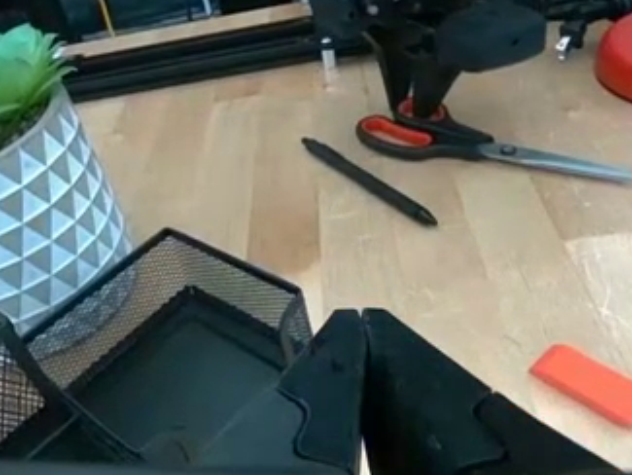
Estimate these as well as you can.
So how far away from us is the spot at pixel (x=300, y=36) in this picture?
63.8 cm, roughly.
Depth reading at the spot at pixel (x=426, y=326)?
Close to 33.4 cm.
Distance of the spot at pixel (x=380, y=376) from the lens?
Roughly 8.5 cm.
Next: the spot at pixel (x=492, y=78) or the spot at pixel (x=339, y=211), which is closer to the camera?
The spot at pixel (x=339, y=211), it seems.
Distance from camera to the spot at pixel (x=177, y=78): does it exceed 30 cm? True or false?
True.
